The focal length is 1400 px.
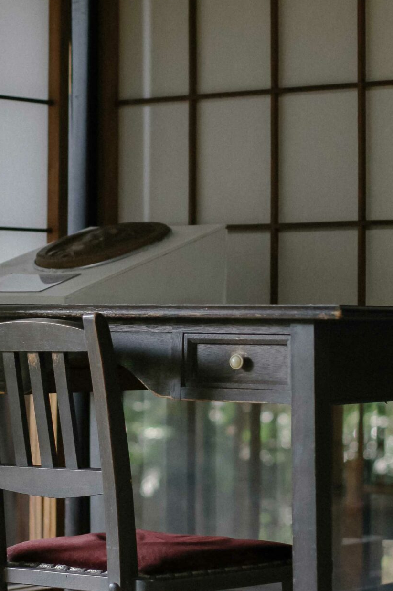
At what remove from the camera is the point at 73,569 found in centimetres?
245

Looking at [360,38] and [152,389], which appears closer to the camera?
[152,389]

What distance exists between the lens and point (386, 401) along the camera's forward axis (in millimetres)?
2398

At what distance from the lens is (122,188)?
340 centimetres

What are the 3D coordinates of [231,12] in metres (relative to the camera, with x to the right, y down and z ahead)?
(0.08, -0.66, 3.30)

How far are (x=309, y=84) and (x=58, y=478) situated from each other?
1.21 m

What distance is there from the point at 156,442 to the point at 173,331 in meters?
0.91

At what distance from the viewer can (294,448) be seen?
2280 mm

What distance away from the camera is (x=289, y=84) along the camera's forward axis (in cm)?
322

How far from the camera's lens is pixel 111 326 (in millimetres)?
2532

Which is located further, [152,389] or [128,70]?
[128,70]

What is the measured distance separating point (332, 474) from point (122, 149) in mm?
979

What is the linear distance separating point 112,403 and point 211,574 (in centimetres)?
36

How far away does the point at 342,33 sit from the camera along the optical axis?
3.16 meters

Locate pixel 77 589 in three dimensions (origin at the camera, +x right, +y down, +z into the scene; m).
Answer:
(-0.21, 0.52, 2.47)

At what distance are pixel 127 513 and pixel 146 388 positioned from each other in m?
0.50

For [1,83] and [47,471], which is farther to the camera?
[1,83]

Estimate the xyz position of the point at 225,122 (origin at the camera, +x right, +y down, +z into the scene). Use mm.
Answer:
(67, -403, 3288)

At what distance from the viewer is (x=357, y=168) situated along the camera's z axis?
3117 mm

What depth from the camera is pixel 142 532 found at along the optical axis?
267 cm

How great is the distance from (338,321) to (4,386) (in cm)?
71
